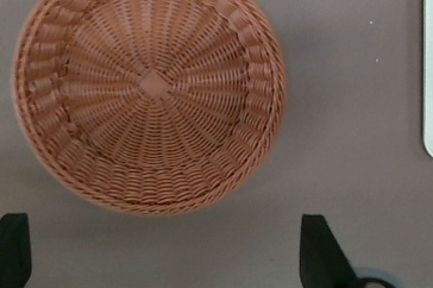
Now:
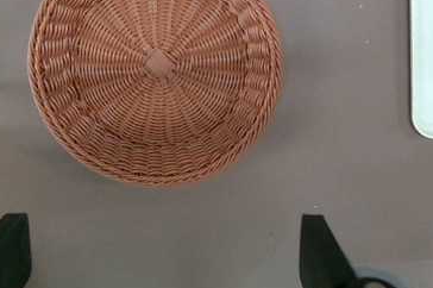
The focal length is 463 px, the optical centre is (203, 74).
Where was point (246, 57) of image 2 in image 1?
[247, 77]
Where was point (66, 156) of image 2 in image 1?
[56, 180]
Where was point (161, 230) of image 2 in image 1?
[157, 256]
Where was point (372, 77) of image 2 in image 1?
[382, 98]
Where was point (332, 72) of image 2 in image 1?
[339, 92]
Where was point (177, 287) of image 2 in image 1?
out of view
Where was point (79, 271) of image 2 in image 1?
out of view
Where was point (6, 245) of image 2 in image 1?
on the gripper
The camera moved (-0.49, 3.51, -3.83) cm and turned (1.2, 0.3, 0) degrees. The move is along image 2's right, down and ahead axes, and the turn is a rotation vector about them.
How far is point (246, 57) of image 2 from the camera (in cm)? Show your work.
In image 1: (247, 77)
Lens distortion: small
Corrected for the turn = (247, 77) rotated by (-1.2, -0.3, 0) degrees = (245, 87)
Disparity in y = 87 − 57 = 30 px
Pixels from centre = 87 − 74 = 13 px
Depth = (focal length × move down − pixels from centre × move ahead) ÷ disparity = (463 × 3.51 − 13 × (-3.83)) ÷ 30 = (1625.13 − (-49.79)) ÷ 30 = 1674.92 ÷ 30 = 55.8 cm
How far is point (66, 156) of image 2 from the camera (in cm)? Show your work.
In image 1: (56, 180)
Lens distortion: small
Corrected for the turn = (56, 180) rotated by (-1.2, -0.3, 0) degrees = (53, 190)
Disparity in y = 190 − 156 = 34 px
Pixels from centre = 190 − 74 = 116 px
Depth = (focal length × move down − pixels from centre × move ahead) ÷ disparity = (463 × 3.51 − 116 × (-3.83)) ÷ 34 = (1625.13 − (-444.28)) ÷ 34 = 2069.41 ÷ 34 = 60.9 cm
